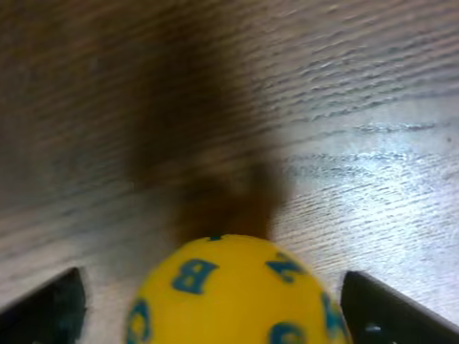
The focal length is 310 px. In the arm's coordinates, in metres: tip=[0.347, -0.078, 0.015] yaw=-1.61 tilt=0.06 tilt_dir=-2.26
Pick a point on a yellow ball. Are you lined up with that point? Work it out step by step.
Yellow ball: pixel (231, 292)
Spot straight below the gripper: (213, 233)
Offset right in the picture ≈ 0.003 m
Offset up in the picture ≈ 0.015 m, after correcting for the viewing angle (in raw pixels, the point is below the landing spot)
Picture right, in the arm's axes = (cos(yaw), sin(yaw)) = (cos(-1.61), sin(-1.61)) = (-0.039, -0.999)
Picture up, in the arm's axes = (-sin(yaw), cos(yaw)) = (0.999, -0.039)
Move = offset right × picture right + offset up × picture up = 0.003 × (-0.039, -0.999) + 0.015 × (0.999, -0.039) = (0.015, -0.004) m
New position = tip + move = (0.347, -0.078) + (0.015, -0.004) = (0.362, -0.082) m
Distance to move = √(0.015² + (-0.004)²) = 0.016 m
Lined up (within 0.02 m)? 0.016 < 0.02, so yes
